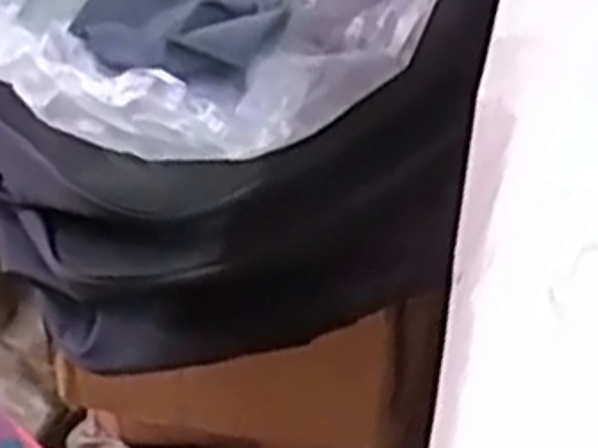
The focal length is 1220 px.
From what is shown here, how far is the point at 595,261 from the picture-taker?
17.49 inches

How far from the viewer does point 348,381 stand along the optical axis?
3.540ft

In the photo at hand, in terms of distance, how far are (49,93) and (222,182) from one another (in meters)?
0.152

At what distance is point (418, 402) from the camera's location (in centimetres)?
106.0

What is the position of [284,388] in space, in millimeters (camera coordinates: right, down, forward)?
(-14, 151, 1116)

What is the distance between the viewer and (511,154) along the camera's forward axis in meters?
0.505

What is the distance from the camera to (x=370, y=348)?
1.044 meters

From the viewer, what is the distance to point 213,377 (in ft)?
3.733

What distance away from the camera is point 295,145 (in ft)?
2.907

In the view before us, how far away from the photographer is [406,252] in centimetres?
93.5

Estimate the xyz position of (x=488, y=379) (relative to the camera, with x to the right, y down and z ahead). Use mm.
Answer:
(65, 54, 428)

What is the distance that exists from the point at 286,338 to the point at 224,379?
26.5cm

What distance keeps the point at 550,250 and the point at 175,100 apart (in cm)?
40.0

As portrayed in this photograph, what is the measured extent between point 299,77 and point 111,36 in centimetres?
18.8

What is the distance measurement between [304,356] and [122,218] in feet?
0.866

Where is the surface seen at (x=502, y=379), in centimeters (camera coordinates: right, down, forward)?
(7.0, 5.4, 42.7)

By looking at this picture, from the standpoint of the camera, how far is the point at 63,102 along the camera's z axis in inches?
35.05

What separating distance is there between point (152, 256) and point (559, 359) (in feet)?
1.665
